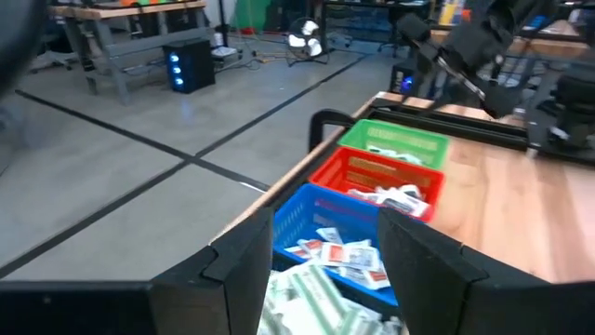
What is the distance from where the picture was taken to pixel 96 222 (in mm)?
1634

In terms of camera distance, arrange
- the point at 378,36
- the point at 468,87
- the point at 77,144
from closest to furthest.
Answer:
the point at 468,87 < the point at 77,144 < the point at 378,36

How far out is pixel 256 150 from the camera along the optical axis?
229.3cm

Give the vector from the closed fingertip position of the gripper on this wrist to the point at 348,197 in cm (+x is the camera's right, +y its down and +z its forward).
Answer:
(4.8, 1.3, 24.9)

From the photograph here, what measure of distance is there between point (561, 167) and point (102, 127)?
10.114 ft

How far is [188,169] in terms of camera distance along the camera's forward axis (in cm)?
206.9

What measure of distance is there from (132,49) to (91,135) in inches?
42.26

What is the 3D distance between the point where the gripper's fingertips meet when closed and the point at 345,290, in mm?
178

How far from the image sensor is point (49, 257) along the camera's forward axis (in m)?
1.430

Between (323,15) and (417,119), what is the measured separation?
416.5 cm

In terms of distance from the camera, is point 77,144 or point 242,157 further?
point 77,144

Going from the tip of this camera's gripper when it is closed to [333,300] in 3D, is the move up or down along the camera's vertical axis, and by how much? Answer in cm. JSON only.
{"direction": "down", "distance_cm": 9.0}

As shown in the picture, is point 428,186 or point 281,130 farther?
point 281,130

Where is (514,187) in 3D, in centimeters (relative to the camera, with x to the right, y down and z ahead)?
(34.1, 2.7, 47.2)

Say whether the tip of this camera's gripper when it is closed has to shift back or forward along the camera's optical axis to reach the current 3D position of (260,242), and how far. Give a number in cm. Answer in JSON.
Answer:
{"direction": "back", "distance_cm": 2.6}

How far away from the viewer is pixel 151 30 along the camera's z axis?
128.59 inches

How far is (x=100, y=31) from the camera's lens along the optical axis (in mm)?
2783

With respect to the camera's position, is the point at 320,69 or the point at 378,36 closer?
the point at 320,69

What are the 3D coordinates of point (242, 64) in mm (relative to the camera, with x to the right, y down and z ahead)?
(-815, -1506, 4285)

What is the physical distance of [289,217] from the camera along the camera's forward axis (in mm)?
353

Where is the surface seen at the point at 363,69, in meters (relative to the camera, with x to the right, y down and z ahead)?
(0.879, -1.375, 4.092)

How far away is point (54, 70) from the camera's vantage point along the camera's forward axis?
4132mm

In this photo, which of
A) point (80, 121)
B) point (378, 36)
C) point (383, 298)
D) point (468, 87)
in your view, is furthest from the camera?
point (378, 36)

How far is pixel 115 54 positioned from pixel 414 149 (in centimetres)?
331.3

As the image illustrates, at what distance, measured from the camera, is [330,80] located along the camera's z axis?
372.6 centimetres

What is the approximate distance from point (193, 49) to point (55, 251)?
8.121 ft

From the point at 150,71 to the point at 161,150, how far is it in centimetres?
176.1
